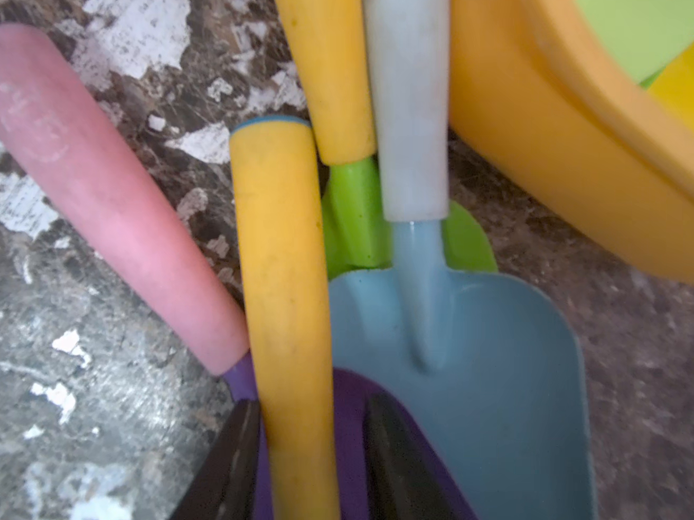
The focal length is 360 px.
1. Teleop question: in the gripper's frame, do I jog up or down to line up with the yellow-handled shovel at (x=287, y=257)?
up
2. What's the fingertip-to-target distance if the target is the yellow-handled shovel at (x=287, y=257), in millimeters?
42 millimeters
